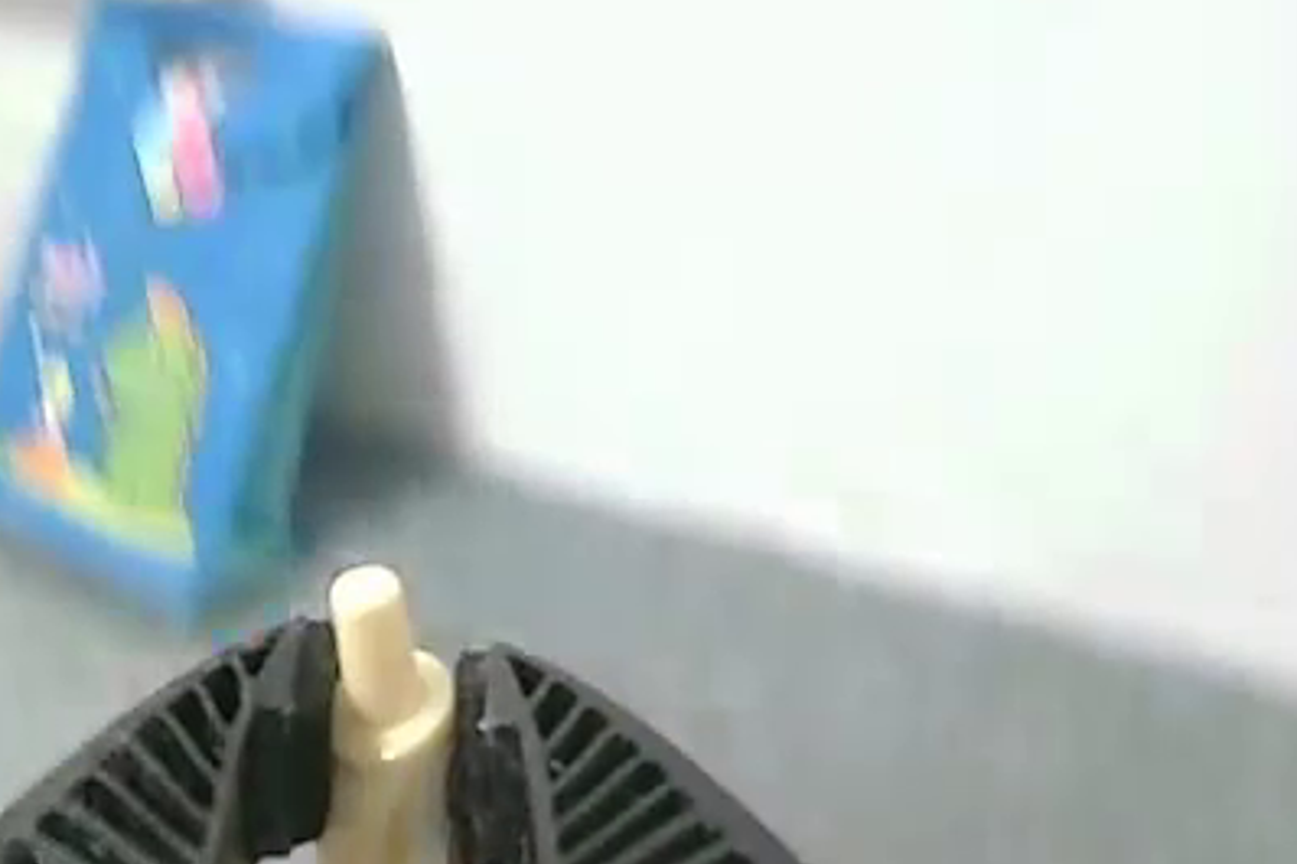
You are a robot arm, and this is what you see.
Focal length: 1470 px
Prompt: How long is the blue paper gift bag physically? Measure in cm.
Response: 28.1

